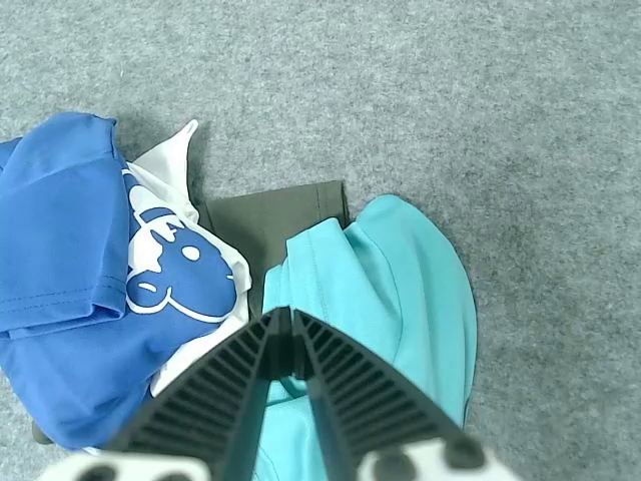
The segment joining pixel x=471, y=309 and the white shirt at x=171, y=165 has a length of 21 cm.
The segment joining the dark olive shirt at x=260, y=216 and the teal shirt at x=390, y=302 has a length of 10 cm.
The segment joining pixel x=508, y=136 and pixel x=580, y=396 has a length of 17 cm.
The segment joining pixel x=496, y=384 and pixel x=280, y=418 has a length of 13 cm.
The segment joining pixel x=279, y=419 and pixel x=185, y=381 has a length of 17 cm.
